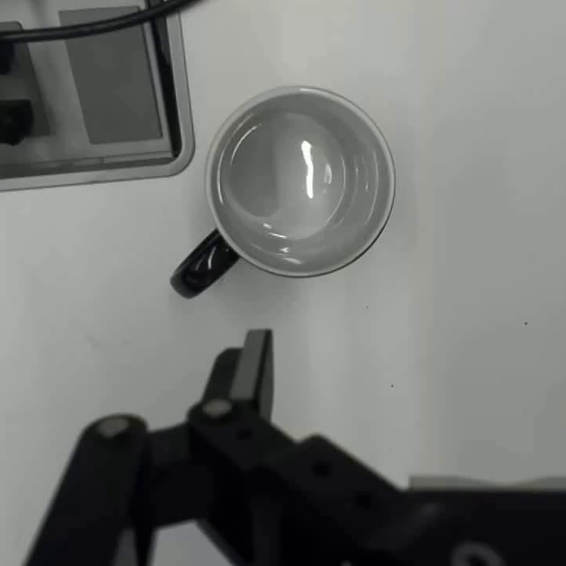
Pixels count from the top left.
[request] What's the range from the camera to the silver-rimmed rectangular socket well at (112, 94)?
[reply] 0.327m
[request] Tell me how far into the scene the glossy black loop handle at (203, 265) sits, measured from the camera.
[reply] 0.258m
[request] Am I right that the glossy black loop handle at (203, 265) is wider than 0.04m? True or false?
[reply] False
